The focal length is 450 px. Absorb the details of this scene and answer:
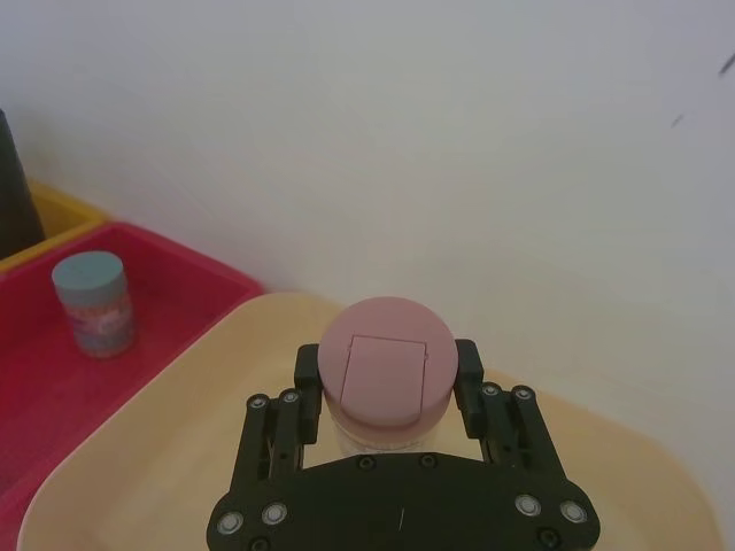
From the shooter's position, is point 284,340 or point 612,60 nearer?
point 612,60

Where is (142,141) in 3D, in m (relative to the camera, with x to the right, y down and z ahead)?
(-0.193, -0.114, 0.381)

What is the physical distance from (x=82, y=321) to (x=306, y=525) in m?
0.33

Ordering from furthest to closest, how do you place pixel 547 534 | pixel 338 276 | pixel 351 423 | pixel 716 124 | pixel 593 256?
pixel 338 276 > pixel 593 256 > pixel 716 124 > pixel 351 423 > pixel 547 534

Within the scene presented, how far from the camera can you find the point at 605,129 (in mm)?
224

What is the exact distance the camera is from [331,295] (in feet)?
1.22

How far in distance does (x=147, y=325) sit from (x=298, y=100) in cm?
25.7

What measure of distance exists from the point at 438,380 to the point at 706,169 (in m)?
0.17

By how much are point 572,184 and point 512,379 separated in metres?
0.15

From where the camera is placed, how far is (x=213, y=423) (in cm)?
34.7

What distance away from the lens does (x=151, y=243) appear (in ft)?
1.36

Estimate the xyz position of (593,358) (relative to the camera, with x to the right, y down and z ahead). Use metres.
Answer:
(0.145, 0.054, 0.292)

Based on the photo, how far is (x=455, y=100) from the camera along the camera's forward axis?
254 mm

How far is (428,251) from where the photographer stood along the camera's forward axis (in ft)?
1.02

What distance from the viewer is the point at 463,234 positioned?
0.29 metres

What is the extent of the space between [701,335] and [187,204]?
0.39 m

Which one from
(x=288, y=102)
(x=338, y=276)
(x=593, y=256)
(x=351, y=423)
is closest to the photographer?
(x=351, y=423)

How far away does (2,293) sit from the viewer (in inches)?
13.85

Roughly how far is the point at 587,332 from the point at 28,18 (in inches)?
19.35

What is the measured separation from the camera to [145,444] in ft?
0.95

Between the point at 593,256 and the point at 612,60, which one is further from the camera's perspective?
the point at 593,256

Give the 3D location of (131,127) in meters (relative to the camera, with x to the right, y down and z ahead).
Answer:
(-0.202, -0.125, 0.379)

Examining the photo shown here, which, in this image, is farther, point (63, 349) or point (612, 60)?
point (63, 349)
